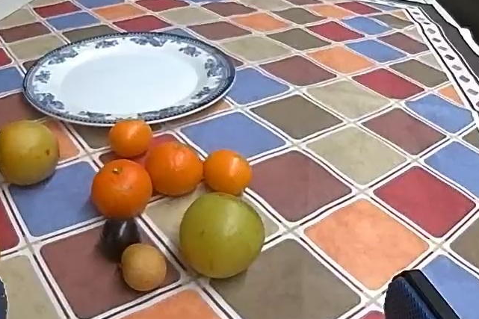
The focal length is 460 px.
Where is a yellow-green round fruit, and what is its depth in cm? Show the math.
Pixel: (220, 226)
Edge pixels: (196, 270), (243, 201)
Size in the image = sqrt((243 - 196)^2 + (270 - 201)^2) = 83 px
True size ≈ 4.6 cm
Distance = focal length * true size / size in the image = 460 * 4.6 / 83 = 25.5 cm
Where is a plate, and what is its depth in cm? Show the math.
Pixel: (99, 81)
Edge pixels: (23, 89), (234, 68)
Size in the image = sqrt((234 - 23)^2 + (89 - 68)^2) = 212 px
True size ≈ 21.6 cm
Distance = focal length * true size / size in the image = 460 * 21.6 / 212 = 46.9 cm
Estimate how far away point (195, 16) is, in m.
0.664
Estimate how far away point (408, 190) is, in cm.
33.5
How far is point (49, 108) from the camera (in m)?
0.401
